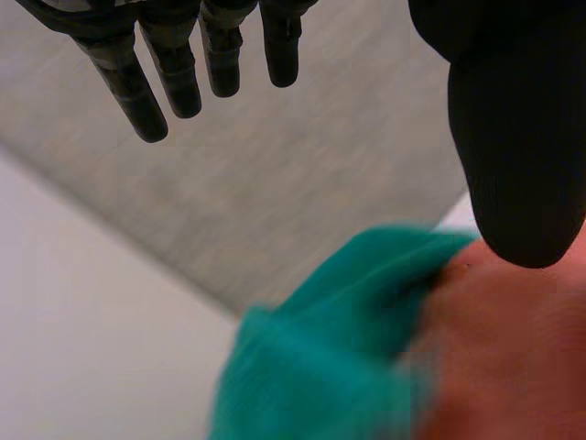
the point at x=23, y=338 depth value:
19 inches.
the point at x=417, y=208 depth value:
22 inches.
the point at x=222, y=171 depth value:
22 inches.
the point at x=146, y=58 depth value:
20 inches.
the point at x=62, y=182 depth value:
22 inches.
